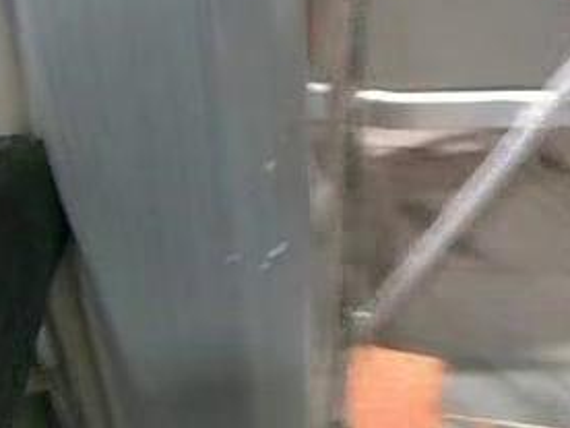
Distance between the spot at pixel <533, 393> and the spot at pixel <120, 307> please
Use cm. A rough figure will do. roughly 101 centimetres
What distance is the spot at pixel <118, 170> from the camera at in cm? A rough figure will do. It's about 9 centimetres away.
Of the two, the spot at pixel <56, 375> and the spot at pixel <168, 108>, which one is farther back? The spot at pixel <56, 375> sits farther back.
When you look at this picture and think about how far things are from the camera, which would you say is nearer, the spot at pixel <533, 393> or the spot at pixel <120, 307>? The spot at pixel <120, 307>.
